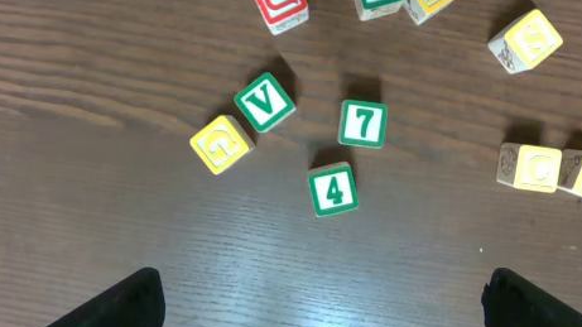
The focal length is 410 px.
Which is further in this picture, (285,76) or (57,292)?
(57,292)

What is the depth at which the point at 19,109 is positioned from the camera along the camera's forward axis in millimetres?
319

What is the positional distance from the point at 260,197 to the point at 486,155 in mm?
173

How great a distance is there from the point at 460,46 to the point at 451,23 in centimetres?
1.8

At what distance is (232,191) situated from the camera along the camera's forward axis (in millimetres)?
314

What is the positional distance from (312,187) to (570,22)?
227mm

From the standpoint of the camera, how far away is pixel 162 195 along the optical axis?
318 millimetres

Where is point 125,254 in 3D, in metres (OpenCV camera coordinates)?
(-0.125, 0.069, 0.324)

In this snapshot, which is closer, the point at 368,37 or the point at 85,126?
the point at 368,37

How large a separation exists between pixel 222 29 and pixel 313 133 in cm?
10.2

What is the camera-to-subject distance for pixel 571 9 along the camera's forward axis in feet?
0.929

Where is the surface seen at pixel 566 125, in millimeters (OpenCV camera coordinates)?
(207, -28, 292)

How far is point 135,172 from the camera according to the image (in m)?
0.318

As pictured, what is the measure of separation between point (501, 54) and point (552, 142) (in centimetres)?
7.8

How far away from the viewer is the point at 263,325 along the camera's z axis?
322 millimetres

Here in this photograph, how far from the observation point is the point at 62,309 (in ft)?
1.090

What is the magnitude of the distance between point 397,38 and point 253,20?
10.7 centimetres

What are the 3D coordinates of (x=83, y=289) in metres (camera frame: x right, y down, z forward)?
(-0.158, 0.097, 0.330)

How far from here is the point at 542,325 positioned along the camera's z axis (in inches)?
2.64

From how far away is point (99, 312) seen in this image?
0.076 metres
